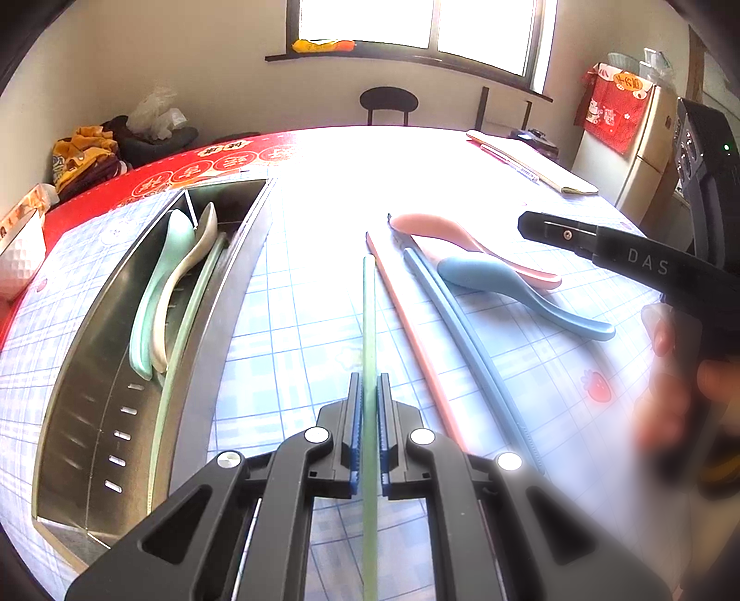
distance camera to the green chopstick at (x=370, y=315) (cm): 14.9
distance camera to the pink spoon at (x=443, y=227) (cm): 20.5
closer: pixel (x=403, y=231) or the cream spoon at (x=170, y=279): cream spoon at (x=170, y=279)
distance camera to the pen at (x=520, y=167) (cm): 38.8
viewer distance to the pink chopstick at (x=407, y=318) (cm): 16.3
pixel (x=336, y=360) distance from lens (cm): 14.8
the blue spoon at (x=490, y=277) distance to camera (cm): 17.8
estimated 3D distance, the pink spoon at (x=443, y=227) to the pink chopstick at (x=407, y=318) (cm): 8.7
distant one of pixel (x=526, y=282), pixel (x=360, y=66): pixel (x=360, y=66)
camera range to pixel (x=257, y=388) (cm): 13.4
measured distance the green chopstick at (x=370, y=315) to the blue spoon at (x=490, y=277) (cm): 8.9
